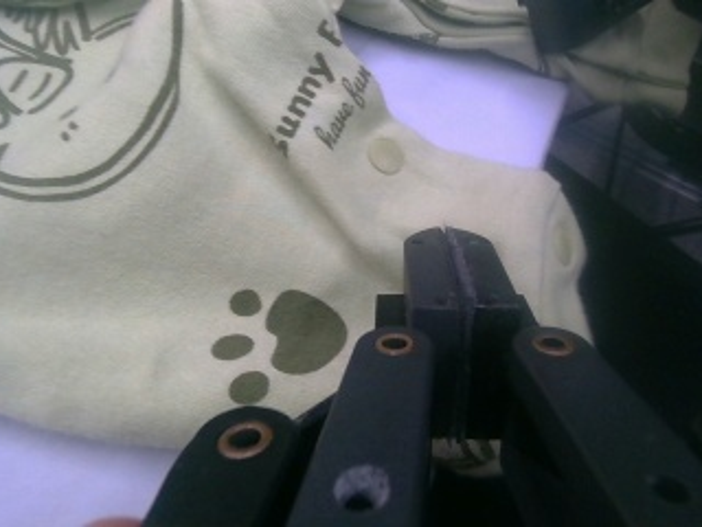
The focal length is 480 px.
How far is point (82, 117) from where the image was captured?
10.3 cm

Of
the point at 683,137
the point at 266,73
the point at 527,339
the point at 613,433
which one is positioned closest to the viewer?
the point at 613,433

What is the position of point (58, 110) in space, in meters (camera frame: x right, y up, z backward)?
(-0.061, 0.032, -0.105)

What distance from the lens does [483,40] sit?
0.158 metres

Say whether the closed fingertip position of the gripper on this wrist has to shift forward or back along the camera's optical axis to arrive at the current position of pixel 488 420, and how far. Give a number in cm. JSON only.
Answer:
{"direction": "back", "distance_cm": 3.1}

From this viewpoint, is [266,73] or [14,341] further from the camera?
[266,73]

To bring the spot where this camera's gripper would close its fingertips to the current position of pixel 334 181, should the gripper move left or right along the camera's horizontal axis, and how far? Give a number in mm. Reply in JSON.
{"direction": "left", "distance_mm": 24}

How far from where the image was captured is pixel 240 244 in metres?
0.101

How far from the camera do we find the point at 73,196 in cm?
9.7

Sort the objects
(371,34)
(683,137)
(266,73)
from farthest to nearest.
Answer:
1. (683,137)
2. (371,34)
3. (266,73)

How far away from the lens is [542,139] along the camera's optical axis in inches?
5.75

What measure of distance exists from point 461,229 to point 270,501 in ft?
0.253

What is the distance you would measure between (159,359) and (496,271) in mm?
65

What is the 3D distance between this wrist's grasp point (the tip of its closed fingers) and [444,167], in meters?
0.036

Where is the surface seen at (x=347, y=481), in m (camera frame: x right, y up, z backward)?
(0.000, -0.023, -0.051)

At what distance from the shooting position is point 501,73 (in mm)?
157

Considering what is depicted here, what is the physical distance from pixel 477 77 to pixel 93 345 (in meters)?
0.134

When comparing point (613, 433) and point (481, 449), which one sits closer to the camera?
point (613, 433)

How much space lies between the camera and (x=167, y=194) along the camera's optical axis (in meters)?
0.100

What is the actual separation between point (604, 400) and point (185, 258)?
3.11 inches

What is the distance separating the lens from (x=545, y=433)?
0.195ft

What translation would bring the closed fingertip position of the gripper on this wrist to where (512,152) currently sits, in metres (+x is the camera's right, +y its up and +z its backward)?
(0.029, 0.041, -0.028)

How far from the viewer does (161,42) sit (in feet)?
0.369

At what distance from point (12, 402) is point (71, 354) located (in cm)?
1.1

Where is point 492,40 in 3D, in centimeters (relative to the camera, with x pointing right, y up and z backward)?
(4.9, 7.6, -15.9)

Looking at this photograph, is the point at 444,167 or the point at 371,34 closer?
the point at 444,167
